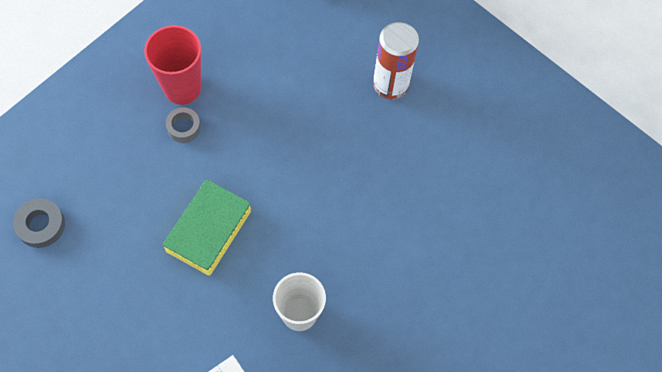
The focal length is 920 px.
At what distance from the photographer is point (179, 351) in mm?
1206

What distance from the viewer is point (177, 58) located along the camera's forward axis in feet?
4.36

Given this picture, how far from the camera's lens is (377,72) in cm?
131.2

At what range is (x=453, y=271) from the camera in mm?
1258

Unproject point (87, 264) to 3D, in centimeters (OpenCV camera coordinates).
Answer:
(-33.1, 10.7, 124.7)

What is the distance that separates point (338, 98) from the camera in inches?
53.34

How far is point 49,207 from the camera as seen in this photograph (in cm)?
125.7

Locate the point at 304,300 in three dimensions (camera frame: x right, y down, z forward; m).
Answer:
(-0.036, 0.153, 1.233)

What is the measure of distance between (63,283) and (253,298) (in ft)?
0.84

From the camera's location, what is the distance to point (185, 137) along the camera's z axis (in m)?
1.30

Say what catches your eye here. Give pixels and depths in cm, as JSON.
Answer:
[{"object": "cup", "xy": [173, 57], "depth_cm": 132.3}]

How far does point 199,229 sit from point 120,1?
1410 mm

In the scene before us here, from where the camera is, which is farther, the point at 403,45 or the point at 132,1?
the point at 132,1

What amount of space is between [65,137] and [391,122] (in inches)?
18.59

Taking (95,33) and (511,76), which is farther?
(95,33)

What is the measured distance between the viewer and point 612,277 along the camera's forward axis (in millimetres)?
1261

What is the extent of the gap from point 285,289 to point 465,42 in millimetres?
488

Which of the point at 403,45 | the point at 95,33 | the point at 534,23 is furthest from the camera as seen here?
the point at 95,33
